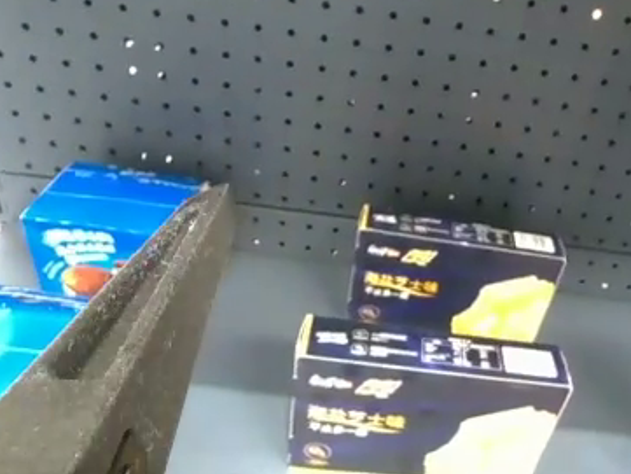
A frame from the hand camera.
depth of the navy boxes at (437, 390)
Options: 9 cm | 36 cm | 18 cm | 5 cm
36 cm
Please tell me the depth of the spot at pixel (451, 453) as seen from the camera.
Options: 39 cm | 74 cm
39 cm
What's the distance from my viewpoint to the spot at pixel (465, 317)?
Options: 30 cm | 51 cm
51 cm
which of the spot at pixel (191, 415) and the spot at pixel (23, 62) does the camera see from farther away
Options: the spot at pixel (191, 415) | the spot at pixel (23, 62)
the spot at pixel (23, 62)
